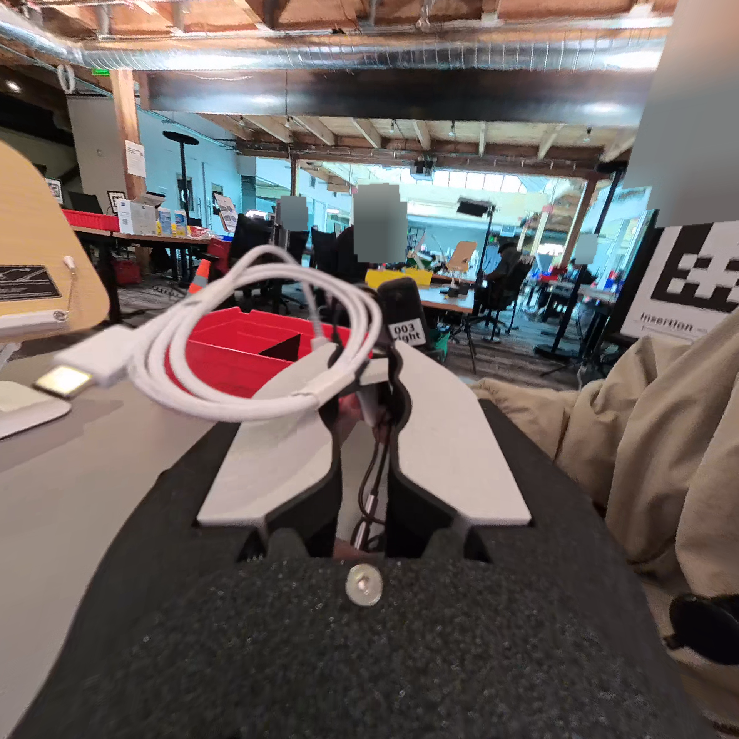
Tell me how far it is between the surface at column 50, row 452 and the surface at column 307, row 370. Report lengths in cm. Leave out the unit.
40.5
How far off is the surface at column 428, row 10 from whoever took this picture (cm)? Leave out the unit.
300.4
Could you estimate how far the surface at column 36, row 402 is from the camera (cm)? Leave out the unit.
40.7
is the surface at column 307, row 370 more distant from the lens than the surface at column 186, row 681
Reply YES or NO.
YES.
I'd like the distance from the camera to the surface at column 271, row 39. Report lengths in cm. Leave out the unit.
328.0
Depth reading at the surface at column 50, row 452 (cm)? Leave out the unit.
33.4
